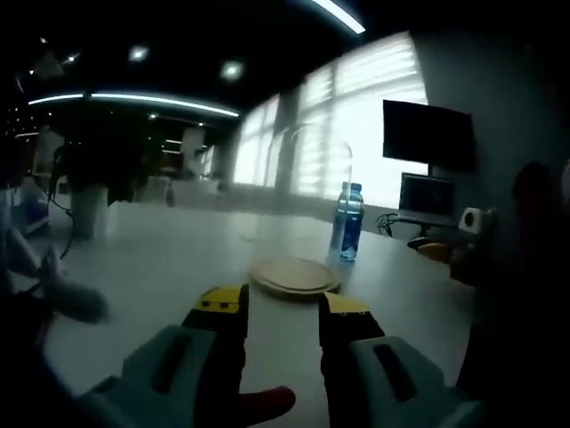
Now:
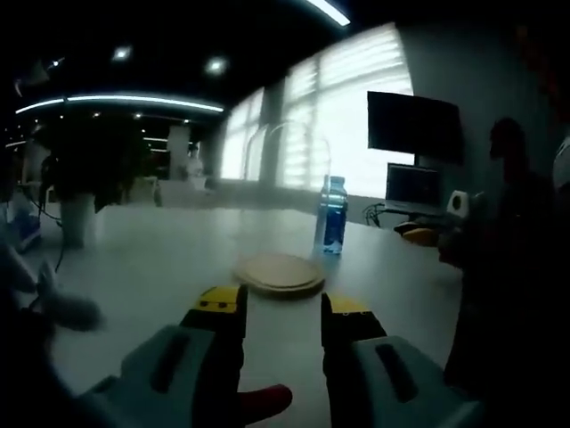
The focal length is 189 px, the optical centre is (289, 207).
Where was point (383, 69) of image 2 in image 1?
[398, 78]
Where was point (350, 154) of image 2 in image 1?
[365, 162]
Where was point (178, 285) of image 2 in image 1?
[188, 284]
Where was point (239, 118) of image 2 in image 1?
[253, 123]
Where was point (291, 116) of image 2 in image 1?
[307, 123]
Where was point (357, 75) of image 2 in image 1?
[373, 83]
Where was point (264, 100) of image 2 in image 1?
[280, 106]
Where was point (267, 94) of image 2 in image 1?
[282, 100]
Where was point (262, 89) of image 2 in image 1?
[277, 95]
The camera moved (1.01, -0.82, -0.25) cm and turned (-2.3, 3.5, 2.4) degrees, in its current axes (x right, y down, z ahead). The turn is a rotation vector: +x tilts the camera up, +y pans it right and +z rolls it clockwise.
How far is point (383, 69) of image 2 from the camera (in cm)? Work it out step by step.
Same point in image 1: (398, 78)
Lens distortion: too large to triangulate
Estimated depth: about 126.9 cm
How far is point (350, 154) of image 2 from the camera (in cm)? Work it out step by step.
Same point in image 1: (365, 162)
Lens distortion: too large to triangulate
Estimated depth: about 168.9 cm
